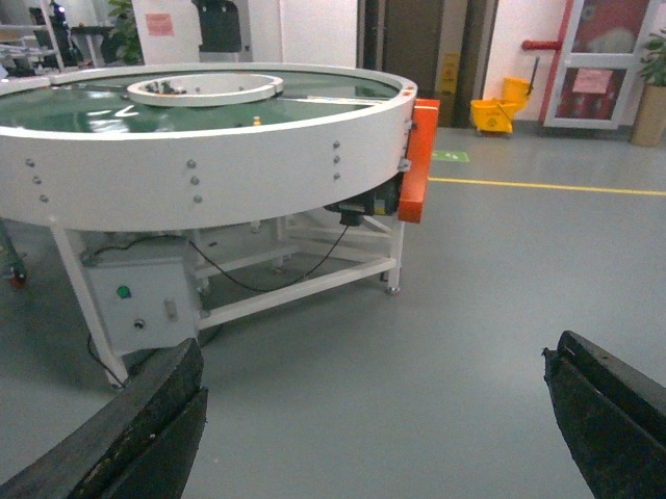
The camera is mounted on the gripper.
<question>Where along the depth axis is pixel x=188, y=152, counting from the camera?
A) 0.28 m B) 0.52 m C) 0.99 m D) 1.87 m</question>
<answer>C</answer>
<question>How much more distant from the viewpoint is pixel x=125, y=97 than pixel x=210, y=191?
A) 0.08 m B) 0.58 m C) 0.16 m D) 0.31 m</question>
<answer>B</answer>
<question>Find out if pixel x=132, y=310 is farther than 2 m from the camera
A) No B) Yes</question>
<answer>A</answer>
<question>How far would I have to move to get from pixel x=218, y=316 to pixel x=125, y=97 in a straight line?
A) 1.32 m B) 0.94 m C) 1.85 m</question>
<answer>B</answer>
